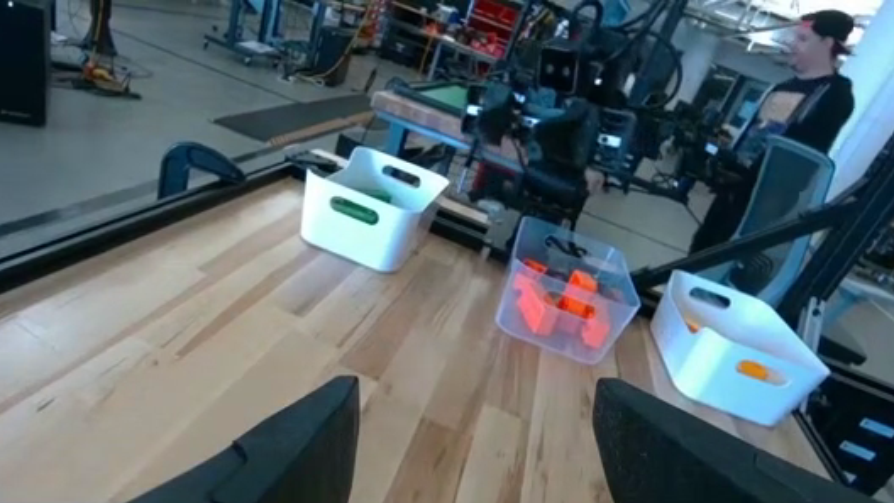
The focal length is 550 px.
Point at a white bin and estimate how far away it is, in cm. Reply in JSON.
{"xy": [744, 366], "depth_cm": 56.7}
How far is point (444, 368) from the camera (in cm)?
49.9
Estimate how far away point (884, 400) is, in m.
0.747
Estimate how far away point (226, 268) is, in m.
0.529
